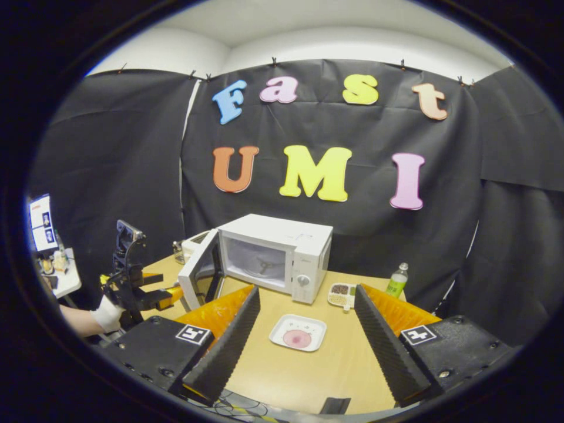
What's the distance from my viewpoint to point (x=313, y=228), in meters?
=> 0.802 meters
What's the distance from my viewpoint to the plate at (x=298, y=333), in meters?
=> 0.457 meters
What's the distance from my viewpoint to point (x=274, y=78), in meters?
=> 0.870 meters
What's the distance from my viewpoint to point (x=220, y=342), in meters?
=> 0.067 meters
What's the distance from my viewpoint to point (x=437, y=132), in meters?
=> 0.631 meters
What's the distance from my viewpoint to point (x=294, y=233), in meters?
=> 0.721 meters
